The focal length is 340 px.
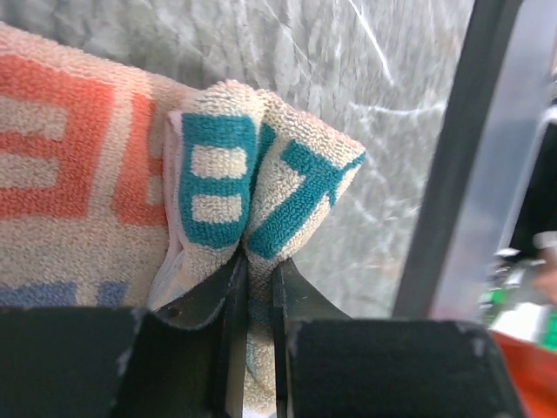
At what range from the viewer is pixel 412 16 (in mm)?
215

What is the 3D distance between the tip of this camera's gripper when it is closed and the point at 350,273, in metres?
0.12

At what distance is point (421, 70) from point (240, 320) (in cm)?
22.8

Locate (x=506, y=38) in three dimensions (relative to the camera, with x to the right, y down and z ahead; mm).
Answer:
(241, -181, 353)

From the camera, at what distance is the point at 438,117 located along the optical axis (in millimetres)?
291

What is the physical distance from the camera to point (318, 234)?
0.684 feet

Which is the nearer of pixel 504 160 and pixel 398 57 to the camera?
pixel 398 57

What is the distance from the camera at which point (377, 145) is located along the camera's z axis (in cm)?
23.0

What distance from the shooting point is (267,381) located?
0.428 ft

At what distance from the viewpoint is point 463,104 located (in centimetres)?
31.9

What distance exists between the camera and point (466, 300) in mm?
588

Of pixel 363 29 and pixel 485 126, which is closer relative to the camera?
pixel 363 29

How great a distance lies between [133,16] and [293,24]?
0.237 feet

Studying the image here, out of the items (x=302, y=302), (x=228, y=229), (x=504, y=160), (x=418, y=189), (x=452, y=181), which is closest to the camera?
(x=302, y=302)

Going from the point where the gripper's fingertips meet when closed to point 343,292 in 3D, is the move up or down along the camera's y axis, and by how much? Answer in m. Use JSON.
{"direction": "down", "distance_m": 0.043}

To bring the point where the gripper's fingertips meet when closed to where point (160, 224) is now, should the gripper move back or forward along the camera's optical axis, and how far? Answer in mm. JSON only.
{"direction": "back", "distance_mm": 35}

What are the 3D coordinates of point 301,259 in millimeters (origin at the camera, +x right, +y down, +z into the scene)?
(14, 29, 203)

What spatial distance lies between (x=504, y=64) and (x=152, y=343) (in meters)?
0.46

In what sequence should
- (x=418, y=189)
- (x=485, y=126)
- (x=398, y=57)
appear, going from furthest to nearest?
(x=485, y=126)
(x=418, y=189)
(x=398, y=57)

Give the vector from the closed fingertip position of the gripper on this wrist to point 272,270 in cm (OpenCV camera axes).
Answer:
(0.4, 0.3, -3.1)

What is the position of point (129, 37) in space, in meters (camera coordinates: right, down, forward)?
(-0.046, -0.053, 0.104)

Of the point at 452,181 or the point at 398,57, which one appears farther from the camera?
the point at 452,181

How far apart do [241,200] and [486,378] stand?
85mm

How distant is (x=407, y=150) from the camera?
265mm

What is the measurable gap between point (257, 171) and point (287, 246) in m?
0.03

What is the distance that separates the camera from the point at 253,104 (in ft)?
0.33

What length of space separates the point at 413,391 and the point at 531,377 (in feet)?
4.06
